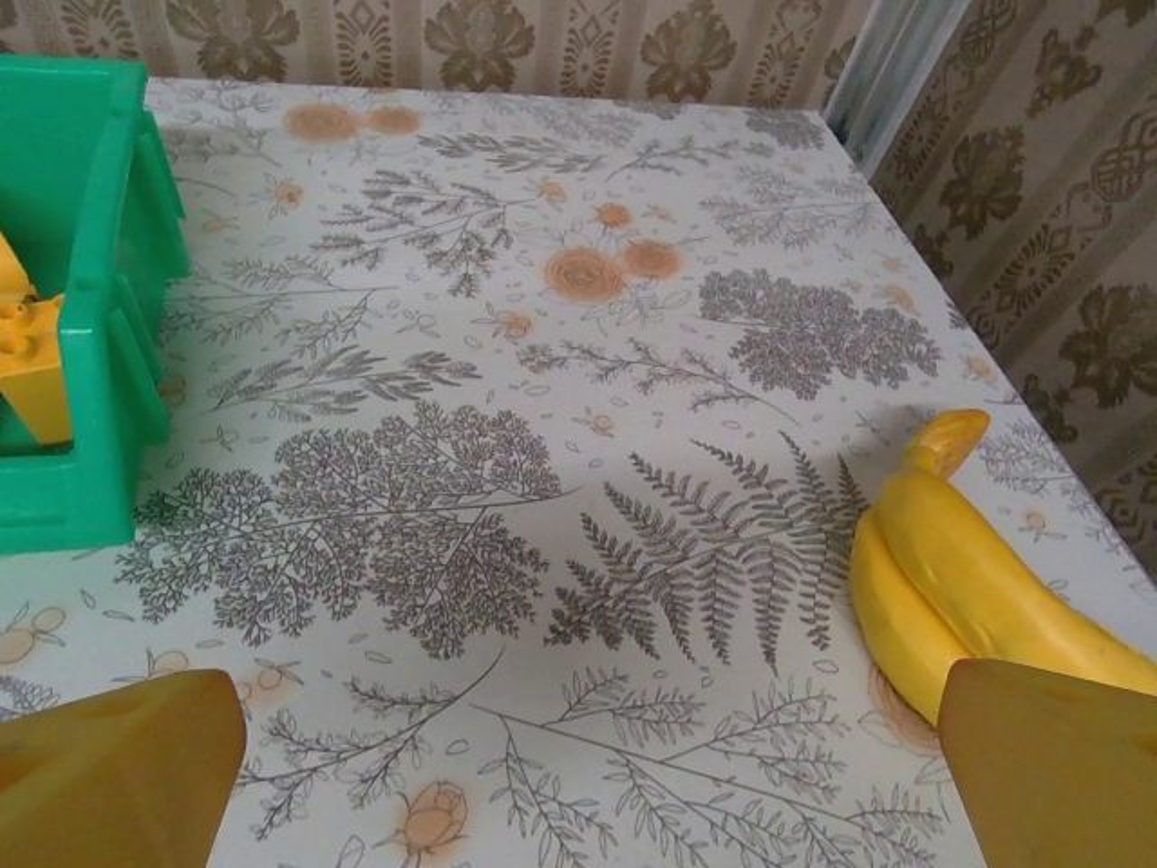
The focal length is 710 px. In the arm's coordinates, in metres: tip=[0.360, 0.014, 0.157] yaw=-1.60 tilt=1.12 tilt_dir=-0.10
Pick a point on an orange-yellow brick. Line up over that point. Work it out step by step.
Orange-yellow brick: pixel (33, 389)
Going straight down, the gripper lands at: (514, 861)
Offset right in the image ≈ -0.169 m
Offset up in the image ≈ 0.127 m
Image right, in the arm's axes = (cos(yaw), sin(yaw)) = (cos(-1.60), sin(-1.60)) = (-0.029, -1.000)
Image up, in the arm's axes = (-sin(yaw), cos(yaw)) = (1.000, -0.029)
Move = offset right * image right + offset up * image up = -0.169 * (-0.029, -1.000) + 0.127 * (1.000, -0.029) = (0.132, 0.165) m
Goal = tip + move = (0.360, 0.014) + (0.132, 0.165) = (0.492, 0.179) m
Distance to move = sqrt(0.132^2 + 0.165^2) = 0.211 m
Lined up before moving (within 0.02 m)? 0.211 >= 0.02, so no
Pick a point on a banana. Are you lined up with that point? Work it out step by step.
Banana: pixel (913, 646)
Going straight down, the gripper lands at: (514, 861)
Offset right in the image ≈ 0.129 m
Offset up in the image ≈ 0.060 m
Image right, in the arm's axes = (cos(yaw), sin(yaw)) = (cos(-1.60), sin(-1.60)) = (-0.029, -1.000)
Image up, in the arm's axes = (-sin(yaw), cos(yaw)) = (1.000, -0.029)
Move = offset right * image right + offset up * image up = 0.129 * (-0.029, -1.000) + 0.060 * (1.000, -0.029) = (0.056, -0.131) m
Goal = tip + move = (0.360, 0.014) + (0.056, -0.131) = (0.416, -0.117) m
Distance to move = sqrt(0.056^2 + (-0.131)^2) = 0.142 m
Lined up (within 0.02 m)? 0.142 >= 0.02, so no
